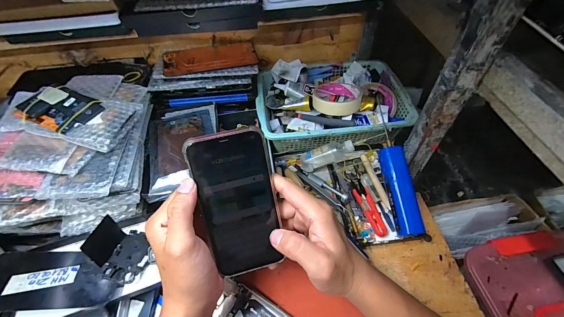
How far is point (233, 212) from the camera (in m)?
0.265
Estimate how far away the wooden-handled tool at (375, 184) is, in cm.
44.4
